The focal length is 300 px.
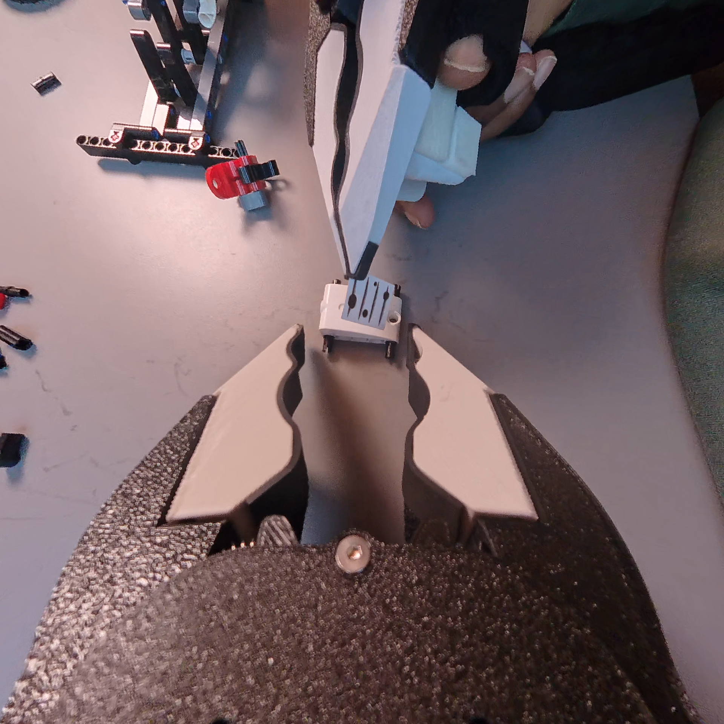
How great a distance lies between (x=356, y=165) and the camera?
0.348 ft

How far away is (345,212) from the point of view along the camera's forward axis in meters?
0.113

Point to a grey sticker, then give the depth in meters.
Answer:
(370, 302), 0.138 meters

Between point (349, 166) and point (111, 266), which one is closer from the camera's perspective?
point (349, 166)

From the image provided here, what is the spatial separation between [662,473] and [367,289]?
0.524ft

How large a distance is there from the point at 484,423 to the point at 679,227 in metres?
0.184

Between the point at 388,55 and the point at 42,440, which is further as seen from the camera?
the point at 42,440

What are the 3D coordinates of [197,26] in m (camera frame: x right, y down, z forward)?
(-0.098, -0.200, 0.181)

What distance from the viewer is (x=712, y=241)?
0.487 feet

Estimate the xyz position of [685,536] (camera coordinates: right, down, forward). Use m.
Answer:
(0.142, 0.076, 0.133)

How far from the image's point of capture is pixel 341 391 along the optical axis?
0.502 ft

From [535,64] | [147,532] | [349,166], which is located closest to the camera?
[147,532]

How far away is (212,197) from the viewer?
0.603 feet

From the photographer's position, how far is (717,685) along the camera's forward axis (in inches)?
4.69

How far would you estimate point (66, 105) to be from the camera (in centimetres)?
20.4

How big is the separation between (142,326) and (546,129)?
26.9cm

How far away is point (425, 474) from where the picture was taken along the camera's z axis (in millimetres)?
70

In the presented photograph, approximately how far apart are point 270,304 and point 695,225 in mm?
227
